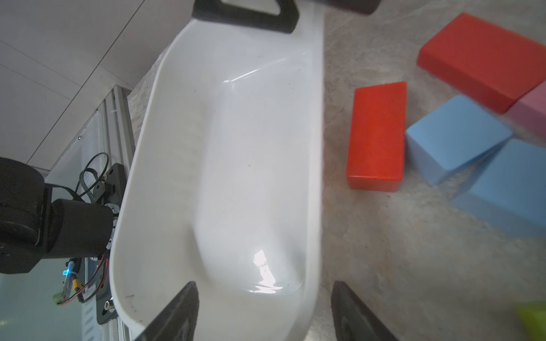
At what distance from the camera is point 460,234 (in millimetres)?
111

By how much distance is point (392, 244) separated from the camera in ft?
0.41

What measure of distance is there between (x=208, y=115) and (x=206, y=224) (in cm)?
11.6

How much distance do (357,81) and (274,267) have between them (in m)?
0.16

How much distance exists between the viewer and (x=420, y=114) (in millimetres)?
136

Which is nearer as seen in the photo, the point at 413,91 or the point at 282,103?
the point at 413,91

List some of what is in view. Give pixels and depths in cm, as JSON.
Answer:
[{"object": "blue blocks", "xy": [454, 135], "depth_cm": 10.1}, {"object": "red brick", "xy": [377, 135], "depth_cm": 11.8}]

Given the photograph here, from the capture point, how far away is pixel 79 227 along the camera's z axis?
22.5 cm

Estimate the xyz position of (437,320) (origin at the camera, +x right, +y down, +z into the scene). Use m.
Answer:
(0.097, 0.073, 0.107)

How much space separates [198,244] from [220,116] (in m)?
0.13

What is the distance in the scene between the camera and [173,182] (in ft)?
0.65

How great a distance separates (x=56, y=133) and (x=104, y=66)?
20.0 cm

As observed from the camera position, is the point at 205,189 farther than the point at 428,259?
Yes

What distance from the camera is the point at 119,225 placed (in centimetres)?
15.9

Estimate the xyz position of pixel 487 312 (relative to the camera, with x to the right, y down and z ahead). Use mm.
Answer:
(116, 63, 99)

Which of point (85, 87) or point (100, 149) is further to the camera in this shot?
point (85, 87)

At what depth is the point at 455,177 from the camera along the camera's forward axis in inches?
4.68

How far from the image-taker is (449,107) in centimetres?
10.5
